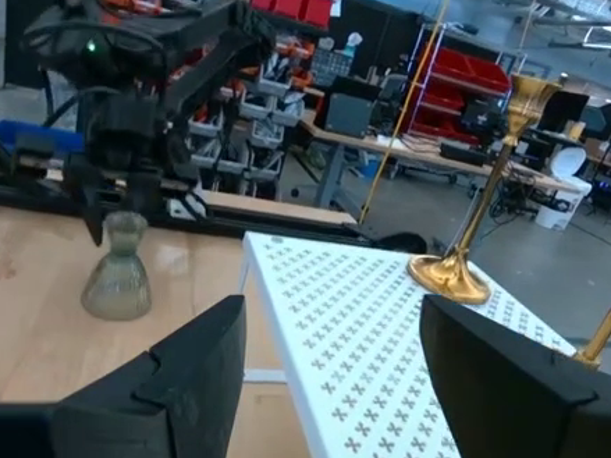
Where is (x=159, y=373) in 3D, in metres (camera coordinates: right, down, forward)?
(-0.022, 0.021, 0.065)

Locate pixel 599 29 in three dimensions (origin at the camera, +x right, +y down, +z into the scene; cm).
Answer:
(306.1, -207.8, 479.6)

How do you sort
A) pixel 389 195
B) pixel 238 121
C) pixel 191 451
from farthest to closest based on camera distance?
pixel 389 195
pixel 238 121
pixel 191 451

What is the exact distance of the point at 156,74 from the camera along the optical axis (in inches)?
19.07

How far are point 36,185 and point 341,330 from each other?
1.640 ft

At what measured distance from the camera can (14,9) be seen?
11.339 feet

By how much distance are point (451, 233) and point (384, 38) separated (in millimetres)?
2099

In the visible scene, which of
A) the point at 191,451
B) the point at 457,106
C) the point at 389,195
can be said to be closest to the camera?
the point at 191,451

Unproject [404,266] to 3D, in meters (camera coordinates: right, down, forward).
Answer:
(0.081, 0.031, 0.376)

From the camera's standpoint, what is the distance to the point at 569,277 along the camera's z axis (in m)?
3.557

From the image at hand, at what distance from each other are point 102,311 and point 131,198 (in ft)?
0.382

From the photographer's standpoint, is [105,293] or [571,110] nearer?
[105,293]

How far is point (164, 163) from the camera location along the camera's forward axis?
47.3 centimetres

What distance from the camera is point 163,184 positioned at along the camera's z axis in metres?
0.484

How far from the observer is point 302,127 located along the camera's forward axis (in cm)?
236.3

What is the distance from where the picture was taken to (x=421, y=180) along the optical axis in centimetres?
515.2

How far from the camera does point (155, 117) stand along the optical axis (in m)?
0.427

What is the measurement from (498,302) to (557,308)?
3.013 meters

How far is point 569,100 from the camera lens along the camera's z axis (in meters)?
4.718

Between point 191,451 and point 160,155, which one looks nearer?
point 191,451

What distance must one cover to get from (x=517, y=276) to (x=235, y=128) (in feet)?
7.558

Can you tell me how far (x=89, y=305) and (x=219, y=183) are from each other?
195.9cm

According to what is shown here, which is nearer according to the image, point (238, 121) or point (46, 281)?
point (46, 281)
